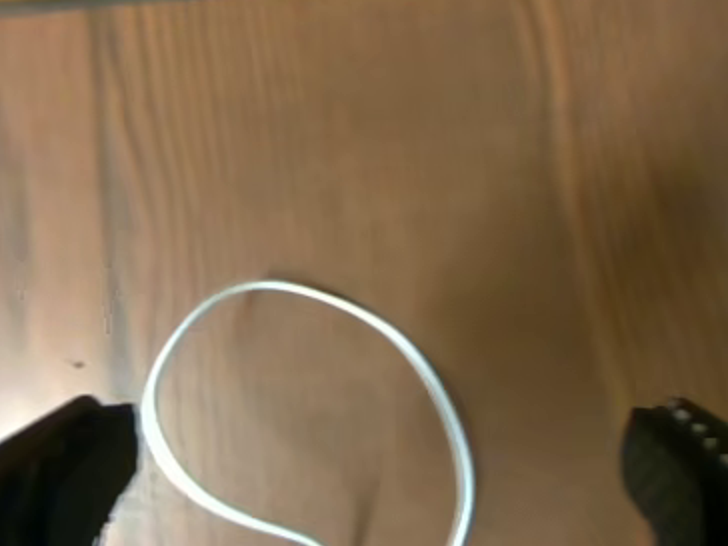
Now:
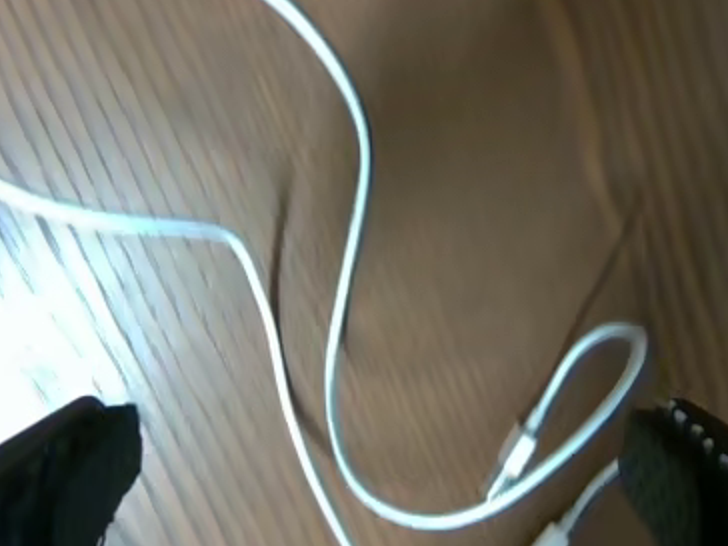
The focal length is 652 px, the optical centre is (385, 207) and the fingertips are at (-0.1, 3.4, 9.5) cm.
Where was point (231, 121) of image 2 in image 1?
[339, 449]
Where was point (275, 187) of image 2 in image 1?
[356, 508]
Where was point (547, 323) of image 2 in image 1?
out of view
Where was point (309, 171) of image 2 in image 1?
[392, 500]
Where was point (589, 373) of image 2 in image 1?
out of view
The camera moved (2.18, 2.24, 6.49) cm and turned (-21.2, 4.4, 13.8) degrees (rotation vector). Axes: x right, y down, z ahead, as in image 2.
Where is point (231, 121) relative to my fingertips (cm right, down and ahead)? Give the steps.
In image 1: (339, 449)
Lens distortion: small
Without the rotation = (339, 449) rotated by (21.2, -4.4, -13.8) degrees = (321, 210)
Shift in x = 321 - 231 = 90 px
Pixels from centre = 321 - 385 = -64 px
Depth = (focal length * move right - pixels from centre * move ahead) / shift = (652 * 2.18 - (-64) * 6.49) / 90 = (1421.36 - (-415.36)) / 90 = 1836.72 / 90 = 20.4 cm
Right of the camera = (x - centre x) * depth / focal length = (231 - 385) * 20.4 / 652 = -4.8 cm
Down from the camera = (y - centre y) * depth / focal length = (121 - 207) * 20.4 / 652 = -2.7 cm
Offset = (right, down, depth) - fingertips = (-4.8, -2.7, 20.4) - (-0.1, 3.4, 9.5) = (-4.7, -6.1, 10.9) cm
Would the fingertips close on that exact spot? no
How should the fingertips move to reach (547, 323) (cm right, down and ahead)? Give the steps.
In image 1: out of view, so can't triangulate
Depth: about 23.2 cm
Right of the camera = (x - centre x) * depth / focal length = (547 - 385) * 23.2 / 652 = 5.8 cm
Down from the camera = (y - centre y) * depth / focal length = (323 - 207) * 23.2 / 652 = 4.1 cm
Offset = (right, down, depth) - fingertips = (5.8, 4.1, 23.2) - (-0.1, 3.4, 9.5) = (5.9, 0.7, 13.7) cm
Would the fingertips close on that exact spot? no
